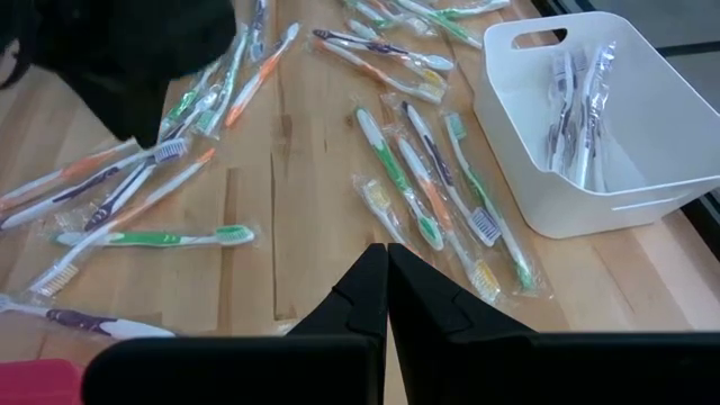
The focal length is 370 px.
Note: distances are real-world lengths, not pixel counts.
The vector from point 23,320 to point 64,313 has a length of 0.033 metres.
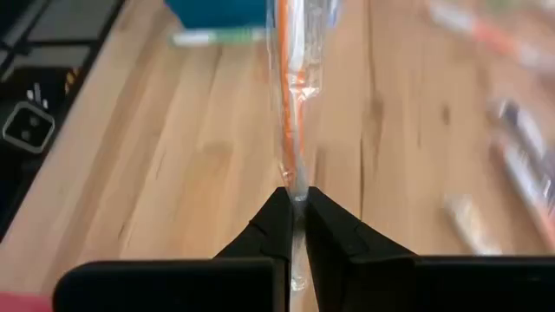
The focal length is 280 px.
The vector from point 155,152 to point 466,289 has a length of 0.320 metres.
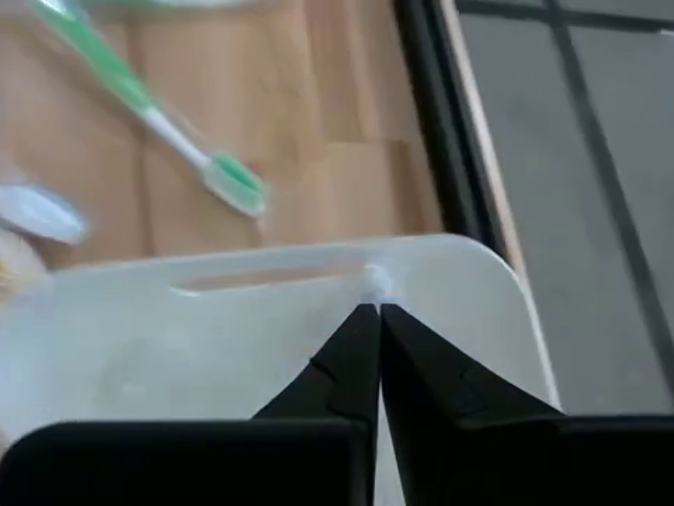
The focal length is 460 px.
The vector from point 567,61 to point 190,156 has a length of 1.650 metres.
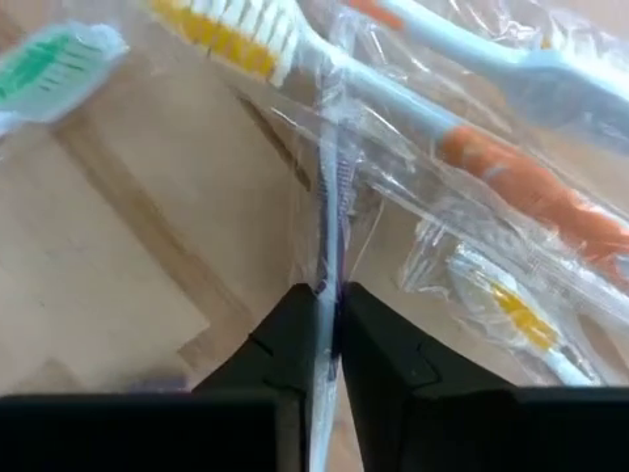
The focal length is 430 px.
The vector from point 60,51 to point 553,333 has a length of 0.138 metres.
